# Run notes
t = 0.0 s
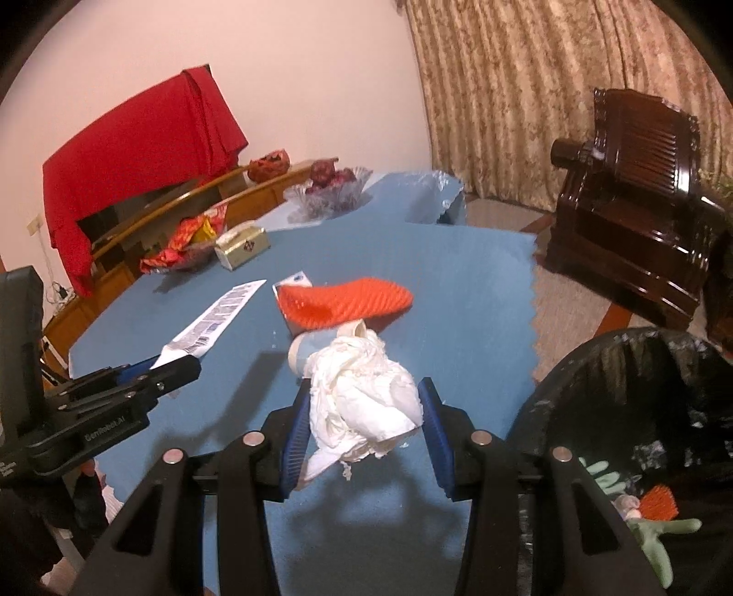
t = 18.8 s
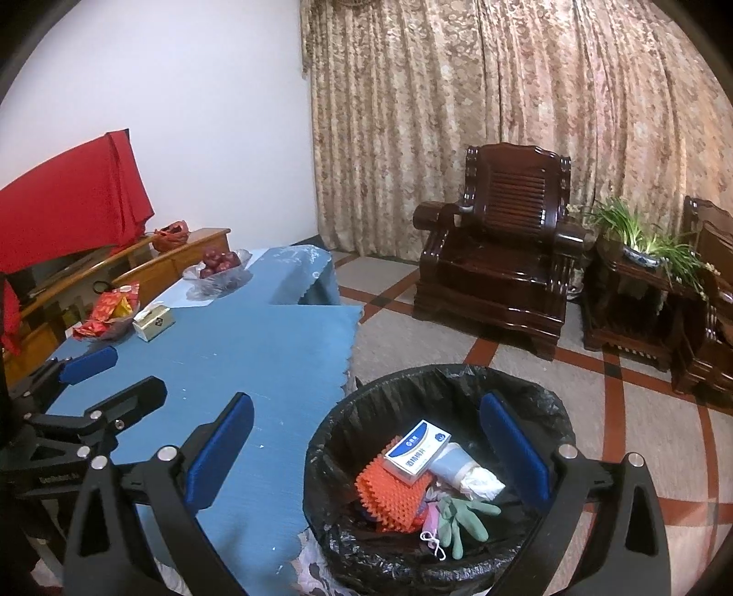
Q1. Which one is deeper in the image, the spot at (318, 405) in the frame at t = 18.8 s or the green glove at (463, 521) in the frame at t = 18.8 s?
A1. spot at (318, 405) in the frame at t = 18.8 s

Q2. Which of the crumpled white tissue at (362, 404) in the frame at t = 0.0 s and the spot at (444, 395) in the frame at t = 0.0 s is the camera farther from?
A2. spot at (444, 395) in the frame at t = 0.0 s

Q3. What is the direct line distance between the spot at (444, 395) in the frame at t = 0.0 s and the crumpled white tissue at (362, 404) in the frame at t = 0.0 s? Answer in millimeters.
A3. 164

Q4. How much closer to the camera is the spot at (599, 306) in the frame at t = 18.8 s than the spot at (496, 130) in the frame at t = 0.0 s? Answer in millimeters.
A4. 605

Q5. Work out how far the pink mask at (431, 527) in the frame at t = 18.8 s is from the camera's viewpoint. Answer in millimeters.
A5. 318

